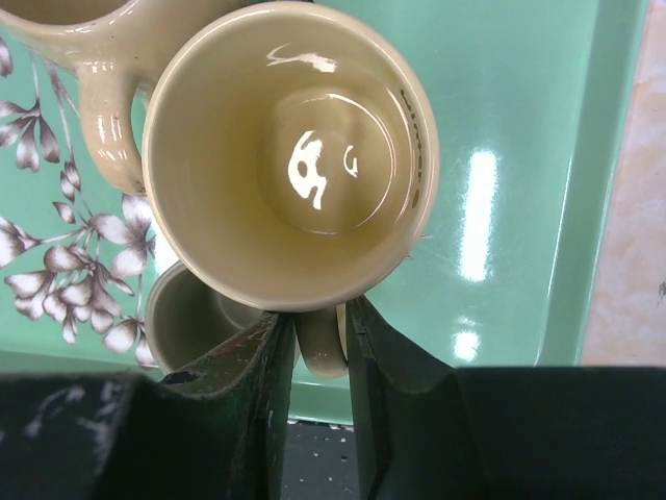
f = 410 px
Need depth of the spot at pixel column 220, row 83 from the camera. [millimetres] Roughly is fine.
approximately 113 mm
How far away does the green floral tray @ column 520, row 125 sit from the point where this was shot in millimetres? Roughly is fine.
approximately 187 mm
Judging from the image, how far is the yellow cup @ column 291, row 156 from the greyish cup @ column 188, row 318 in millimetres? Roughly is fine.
approximately 92 mm
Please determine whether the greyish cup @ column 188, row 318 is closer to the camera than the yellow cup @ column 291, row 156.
no
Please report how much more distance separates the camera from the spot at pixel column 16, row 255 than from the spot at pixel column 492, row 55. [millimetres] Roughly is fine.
approximately 47 mm
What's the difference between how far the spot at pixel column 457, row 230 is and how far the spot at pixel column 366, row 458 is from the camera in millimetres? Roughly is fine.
approximately 109 mm
